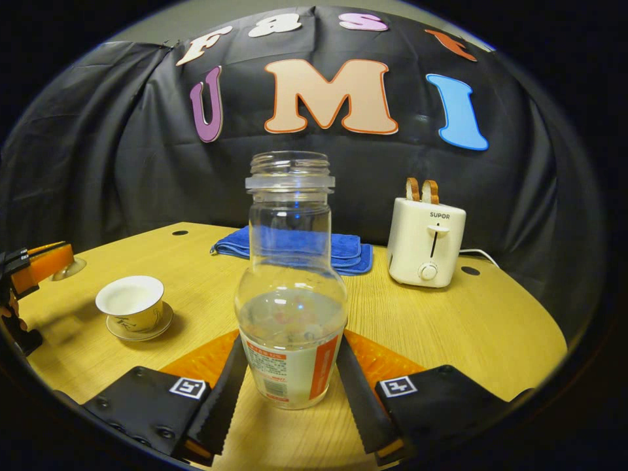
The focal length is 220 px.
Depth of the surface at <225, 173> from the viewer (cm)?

I'd say 55.8cm.

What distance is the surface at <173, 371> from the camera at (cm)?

6.3cm.

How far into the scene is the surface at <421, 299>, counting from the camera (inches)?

Maybe 10.8in.

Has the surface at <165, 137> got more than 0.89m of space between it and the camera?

no

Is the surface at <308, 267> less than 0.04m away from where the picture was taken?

no

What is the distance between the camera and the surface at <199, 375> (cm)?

The surface at <199, 375> sits about 6.8cm away.

